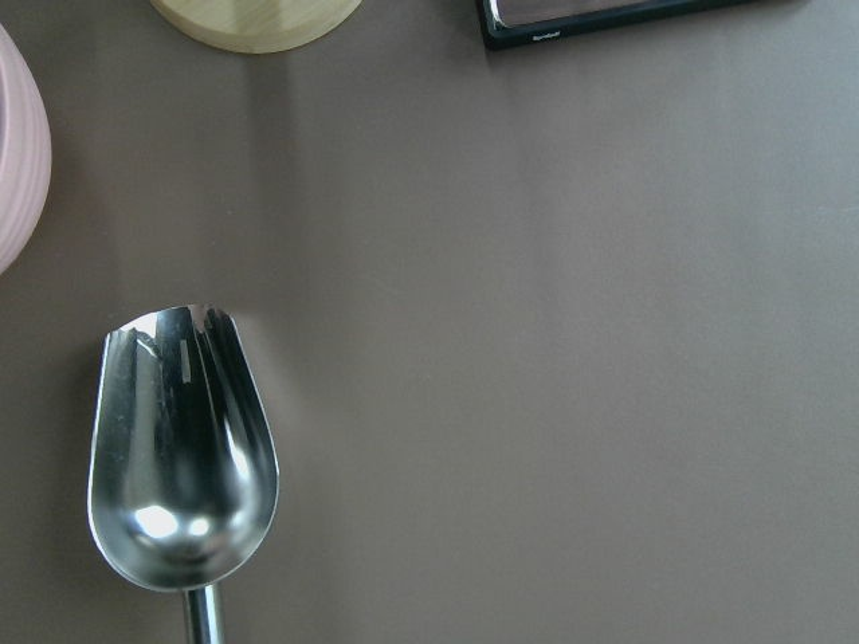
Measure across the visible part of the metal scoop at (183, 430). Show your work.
True size ≈ 14.9 cm
Edges: (183, 307), (183, 592)
Size in pixels = 592 - 307 = 285 px
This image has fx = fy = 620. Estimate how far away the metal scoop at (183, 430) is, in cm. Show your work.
Distance from the camera = focal length × true size / size in pixels = 620 × 14.9 / 285 = 32.4 cm
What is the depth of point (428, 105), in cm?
36.0
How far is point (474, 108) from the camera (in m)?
0.360
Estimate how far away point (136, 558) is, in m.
0.313
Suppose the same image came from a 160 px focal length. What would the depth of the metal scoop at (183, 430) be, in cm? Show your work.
Distance from the camera = focal length × true size / size in pixels = 160 × 14.9 / 285 = 8.4 cm
